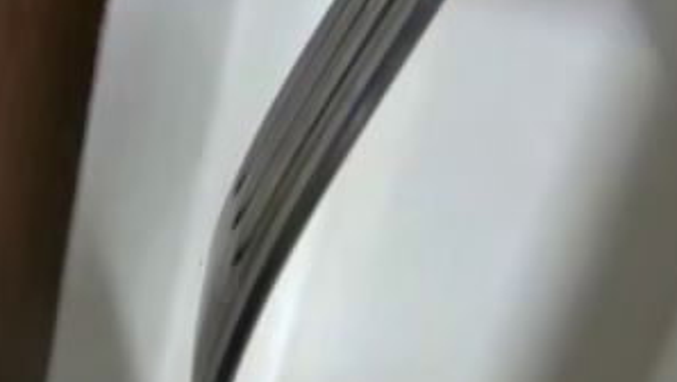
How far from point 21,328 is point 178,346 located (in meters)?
0.083

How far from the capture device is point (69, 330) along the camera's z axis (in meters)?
0.118

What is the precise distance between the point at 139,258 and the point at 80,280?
1.2 cm

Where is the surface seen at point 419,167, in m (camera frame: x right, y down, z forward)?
(0.016, -0.005, 0.154)

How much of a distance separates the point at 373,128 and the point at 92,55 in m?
0.064

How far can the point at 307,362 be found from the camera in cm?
16.6

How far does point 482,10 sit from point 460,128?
0.88 inches

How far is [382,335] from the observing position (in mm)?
161

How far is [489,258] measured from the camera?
0.153 meters

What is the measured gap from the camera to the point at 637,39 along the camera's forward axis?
0.467 ft

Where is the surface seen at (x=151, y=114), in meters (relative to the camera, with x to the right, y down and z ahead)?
(-0.028, -0.011, 0.109)

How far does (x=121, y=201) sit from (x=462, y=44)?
0.074m

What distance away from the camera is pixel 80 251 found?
116 millimetres

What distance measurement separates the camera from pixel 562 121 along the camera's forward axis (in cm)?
14.7

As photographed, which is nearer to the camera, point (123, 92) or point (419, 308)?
point (123, 92)

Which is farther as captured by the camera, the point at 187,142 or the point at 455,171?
the point at 455,171

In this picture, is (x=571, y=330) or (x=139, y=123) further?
(x=571, y=330)

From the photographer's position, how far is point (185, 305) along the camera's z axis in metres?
0.114

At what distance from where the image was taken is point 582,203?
148mm

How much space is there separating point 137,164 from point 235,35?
0.024 metres

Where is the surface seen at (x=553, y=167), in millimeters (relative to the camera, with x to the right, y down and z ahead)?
(41, -4, 148)
